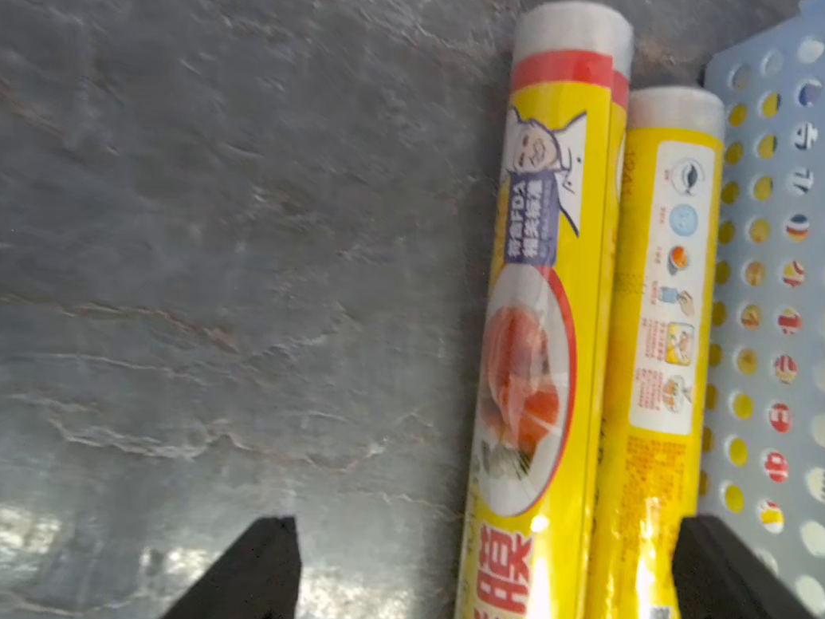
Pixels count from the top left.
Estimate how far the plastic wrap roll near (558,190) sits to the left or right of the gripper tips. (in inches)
Right 1.0 in
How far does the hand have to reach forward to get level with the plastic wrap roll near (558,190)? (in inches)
Around 3.4 in
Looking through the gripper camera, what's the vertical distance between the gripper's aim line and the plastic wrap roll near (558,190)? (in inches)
Up 1.1 in
